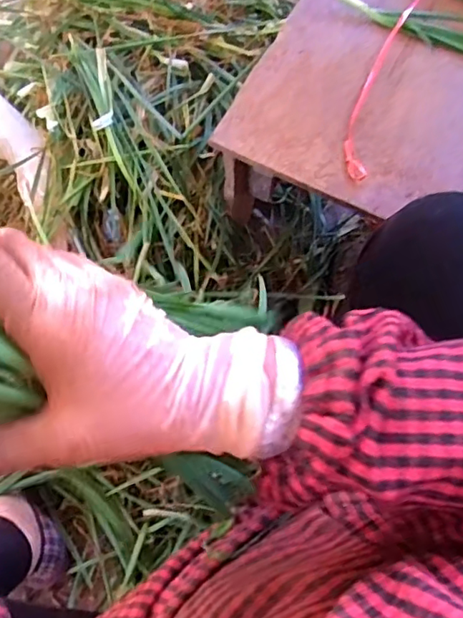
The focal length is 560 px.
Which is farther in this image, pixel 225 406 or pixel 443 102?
pixel 443 102

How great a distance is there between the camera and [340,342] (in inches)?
10.18

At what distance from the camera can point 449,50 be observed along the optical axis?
0.683 metres

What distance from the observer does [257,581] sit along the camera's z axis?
0.351 meters

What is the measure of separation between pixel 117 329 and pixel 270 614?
0.630 ft

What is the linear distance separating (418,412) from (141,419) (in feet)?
0.418

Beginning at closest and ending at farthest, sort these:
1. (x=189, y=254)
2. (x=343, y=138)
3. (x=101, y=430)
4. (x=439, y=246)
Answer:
(x=101, y=430) < (x=439, y=246) < (x=343, y=138) < (x=189, y=254)

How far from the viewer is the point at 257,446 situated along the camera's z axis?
26.0 centimetres

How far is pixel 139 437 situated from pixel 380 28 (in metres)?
0.635

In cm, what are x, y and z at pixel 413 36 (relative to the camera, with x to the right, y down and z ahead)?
(22.5, -33.7, 67.6)

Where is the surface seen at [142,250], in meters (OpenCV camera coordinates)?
(-0.127, -0.082, 0.786)

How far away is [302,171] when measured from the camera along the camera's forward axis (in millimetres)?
616

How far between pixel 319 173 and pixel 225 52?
368mm

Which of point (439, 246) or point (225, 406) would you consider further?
point (439, 246)

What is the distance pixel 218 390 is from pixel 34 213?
1.918ft

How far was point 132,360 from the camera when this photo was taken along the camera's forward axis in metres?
0.256

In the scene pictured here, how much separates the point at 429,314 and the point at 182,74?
539mm

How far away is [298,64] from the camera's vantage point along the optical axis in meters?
0.668

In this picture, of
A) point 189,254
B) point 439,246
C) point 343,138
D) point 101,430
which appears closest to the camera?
point 101,430

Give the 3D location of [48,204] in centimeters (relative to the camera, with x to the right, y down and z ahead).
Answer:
(-25.2, -14.4, 76.0)

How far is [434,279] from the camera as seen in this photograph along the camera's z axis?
1.578ft

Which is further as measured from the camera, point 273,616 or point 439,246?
point 439,246

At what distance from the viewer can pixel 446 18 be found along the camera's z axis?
69.5 cm
